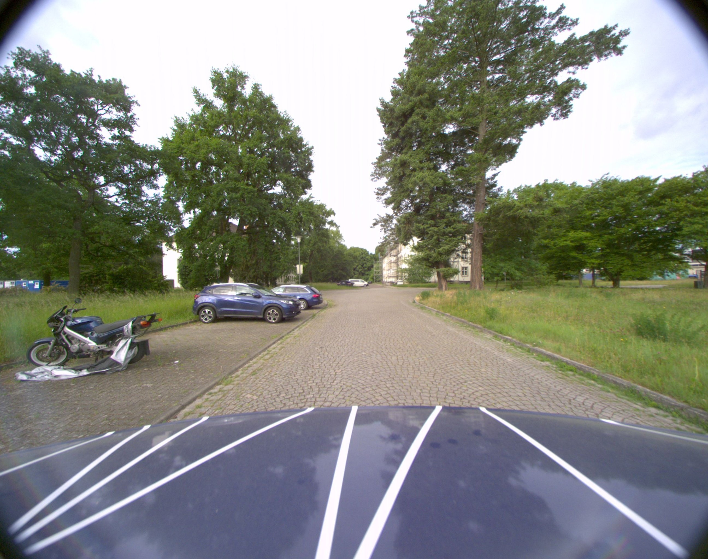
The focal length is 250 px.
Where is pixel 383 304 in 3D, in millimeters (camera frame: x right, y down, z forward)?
(1917, 1544, 17200)

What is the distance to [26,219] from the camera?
53.5ft

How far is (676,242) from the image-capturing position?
863 inches

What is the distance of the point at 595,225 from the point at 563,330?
2944 cm

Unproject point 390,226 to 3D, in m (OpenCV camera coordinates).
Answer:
(3.72, -5.97, 26.66)

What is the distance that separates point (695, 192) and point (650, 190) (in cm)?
246

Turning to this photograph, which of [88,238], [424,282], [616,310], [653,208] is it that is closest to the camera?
[616,310]

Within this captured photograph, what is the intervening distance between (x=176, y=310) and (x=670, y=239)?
35.5 meters

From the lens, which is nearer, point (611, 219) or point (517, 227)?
point (517, 227)

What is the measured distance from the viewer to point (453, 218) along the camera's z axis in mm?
21193

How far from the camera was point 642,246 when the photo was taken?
2405cm

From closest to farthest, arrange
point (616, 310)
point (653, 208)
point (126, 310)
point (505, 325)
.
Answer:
1. point (505, 325)
2. point (616, 310)
3. point (126, 310)
4. point (653, 208)

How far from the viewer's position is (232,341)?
24.3 feet

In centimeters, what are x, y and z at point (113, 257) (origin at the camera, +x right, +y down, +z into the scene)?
(-2460, -249, 2531)

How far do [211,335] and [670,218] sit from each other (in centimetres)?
3344

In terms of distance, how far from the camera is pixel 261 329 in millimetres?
9169

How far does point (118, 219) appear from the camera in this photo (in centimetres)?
1720

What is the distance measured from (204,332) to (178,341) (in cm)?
113

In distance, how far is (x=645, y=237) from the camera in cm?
2504

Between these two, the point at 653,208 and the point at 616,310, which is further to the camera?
the point at 653,208

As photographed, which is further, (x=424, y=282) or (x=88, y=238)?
(x=424, y=282)

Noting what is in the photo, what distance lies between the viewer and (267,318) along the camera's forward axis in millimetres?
9659

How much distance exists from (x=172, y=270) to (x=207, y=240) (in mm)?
38131
